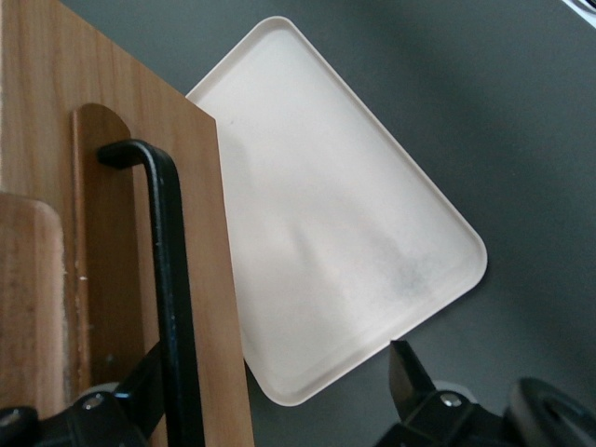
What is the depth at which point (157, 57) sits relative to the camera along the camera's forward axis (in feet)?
1.63

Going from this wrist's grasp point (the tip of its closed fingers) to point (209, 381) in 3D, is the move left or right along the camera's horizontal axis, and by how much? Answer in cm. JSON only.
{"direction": "left", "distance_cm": 4.0}

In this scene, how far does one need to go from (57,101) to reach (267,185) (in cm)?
27.5

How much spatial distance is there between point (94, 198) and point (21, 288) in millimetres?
43

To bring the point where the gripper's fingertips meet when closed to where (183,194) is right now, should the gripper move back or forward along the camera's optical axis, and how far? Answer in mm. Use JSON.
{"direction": "forward", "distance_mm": 54}

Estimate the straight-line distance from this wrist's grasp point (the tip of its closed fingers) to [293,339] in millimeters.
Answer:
240

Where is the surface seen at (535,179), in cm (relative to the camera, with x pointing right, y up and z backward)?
(21.1, 4.0, -32.2)

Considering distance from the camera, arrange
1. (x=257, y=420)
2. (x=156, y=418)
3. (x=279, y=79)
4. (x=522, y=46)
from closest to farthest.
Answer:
(x=156, y=418)
(x=522, y=46)
(x=257, y=420)
(x=279, y=79)

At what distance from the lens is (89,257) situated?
141 millimetres

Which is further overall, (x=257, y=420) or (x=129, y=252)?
(x=257, y=420)

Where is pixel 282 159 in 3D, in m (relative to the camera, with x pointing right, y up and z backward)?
(-0.023, 0.074, -0.413)

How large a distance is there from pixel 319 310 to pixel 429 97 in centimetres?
24.7

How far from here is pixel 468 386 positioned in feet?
1.06

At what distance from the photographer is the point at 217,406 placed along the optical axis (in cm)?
19.1

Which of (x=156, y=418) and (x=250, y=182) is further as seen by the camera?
(x=250, y=182)

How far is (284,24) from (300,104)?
105 mm

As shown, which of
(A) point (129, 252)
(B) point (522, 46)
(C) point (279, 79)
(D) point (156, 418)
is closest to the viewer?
(D) point (156, 418)

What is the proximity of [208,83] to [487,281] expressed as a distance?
0.40 metres

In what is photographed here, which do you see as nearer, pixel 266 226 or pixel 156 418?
pixel 156 418

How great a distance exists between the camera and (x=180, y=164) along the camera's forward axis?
0.693 ft

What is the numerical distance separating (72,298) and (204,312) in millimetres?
76

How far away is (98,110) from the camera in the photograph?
0.532 ft

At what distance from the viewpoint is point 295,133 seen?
0.41 metres

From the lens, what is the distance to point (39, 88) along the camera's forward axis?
14.2cm

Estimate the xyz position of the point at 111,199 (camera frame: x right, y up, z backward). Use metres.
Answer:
(-0.084, 0.011, -0.157)

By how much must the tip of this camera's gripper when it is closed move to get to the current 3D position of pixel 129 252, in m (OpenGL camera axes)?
(-0.068, 0.040, -0.006)

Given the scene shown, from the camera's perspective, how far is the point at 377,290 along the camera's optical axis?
36.0cm
